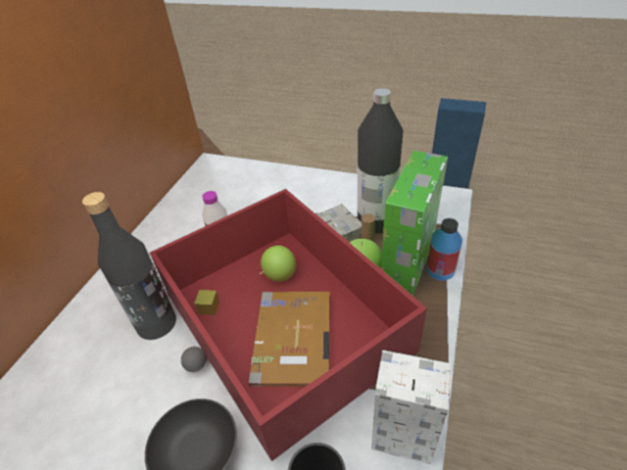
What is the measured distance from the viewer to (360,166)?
895 mm

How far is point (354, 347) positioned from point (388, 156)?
1.191ft

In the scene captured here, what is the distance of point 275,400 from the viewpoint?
71.0 centimetres

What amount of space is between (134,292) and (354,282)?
38.6cm

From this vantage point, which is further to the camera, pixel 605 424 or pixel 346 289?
pixel 605 424

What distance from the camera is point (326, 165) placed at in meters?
2.621

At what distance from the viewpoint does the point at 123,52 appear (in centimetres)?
92.2

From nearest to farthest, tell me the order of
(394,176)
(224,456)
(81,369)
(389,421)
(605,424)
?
(389,421) → (224,456) → (81,369) → (394,176) → (605,424)

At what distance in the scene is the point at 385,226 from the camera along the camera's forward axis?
0.756 metres

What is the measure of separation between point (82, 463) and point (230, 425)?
0.226 meters

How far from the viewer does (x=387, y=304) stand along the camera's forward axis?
2.505 feet

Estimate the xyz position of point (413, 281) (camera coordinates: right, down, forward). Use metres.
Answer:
(0.185, 0.086, 0.814)

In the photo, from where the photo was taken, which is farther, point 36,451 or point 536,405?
point 536,405

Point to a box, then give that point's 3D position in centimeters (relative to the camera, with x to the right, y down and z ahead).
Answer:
[409, 405], at (11.6, 20.6, 53.2)

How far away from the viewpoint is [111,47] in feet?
2.911

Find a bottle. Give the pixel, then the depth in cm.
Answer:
(378, 158), 85.1 cm

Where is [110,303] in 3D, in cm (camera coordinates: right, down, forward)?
(-40.6, 13.6, 88.4)

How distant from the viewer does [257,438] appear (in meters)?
0.668

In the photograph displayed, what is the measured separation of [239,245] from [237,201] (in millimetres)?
208
